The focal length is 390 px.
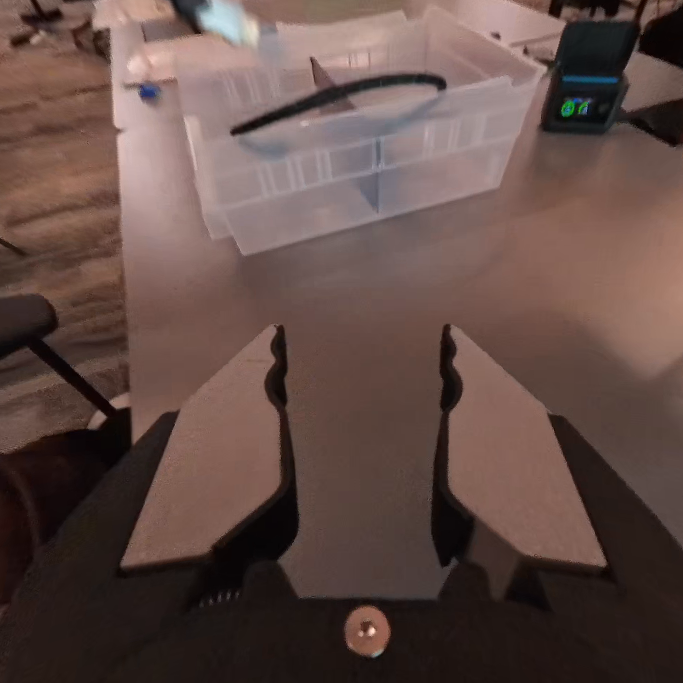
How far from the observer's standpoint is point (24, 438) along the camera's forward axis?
3.827 ft

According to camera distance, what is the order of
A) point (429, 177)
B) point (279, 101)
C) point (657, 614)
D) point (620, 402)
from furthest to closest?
1. point (279, 101)
2. point (429, 177)
3. point (620, 402)
4. point (657, 614)

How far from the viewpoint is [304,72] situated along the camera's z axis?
0.449 meters

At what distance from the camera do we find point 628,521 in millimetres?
63

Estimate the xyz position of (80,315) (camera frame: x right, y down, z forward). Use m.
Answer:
(-0.934, -0.082, 1.476)

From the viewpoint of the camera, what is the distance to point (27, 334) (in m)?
0.434

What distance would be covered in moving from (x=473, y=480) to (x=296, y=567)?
165 mm

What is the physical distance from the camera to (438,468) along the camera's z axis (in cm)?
7.6

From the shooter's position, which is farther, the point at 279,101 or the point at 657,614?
the point at 279,101

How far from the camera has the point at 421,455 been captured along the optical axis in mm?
230

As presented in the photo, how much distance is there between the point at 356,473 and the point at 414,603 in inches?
7.21

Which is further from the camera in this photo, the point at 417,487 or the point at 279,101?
the point at 279,101

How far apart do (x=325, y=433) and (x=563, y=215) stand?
0.305m

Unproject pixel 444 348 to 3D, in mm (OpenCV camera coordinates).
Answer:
(35, 3, 128)

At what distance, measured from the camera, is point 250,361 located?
113 mm

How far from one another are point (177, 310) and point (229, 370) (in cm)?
24.7

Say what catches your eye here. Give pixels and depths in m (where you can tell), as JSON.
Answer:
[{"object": "clear plastic bin", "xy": [353, 181]}, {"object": "lit screen", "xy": [576, 108], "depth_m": 0.432}, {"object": "grey table", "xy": [503, 301], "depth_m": 0.302}]

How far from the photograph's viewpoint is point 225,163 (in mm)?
299
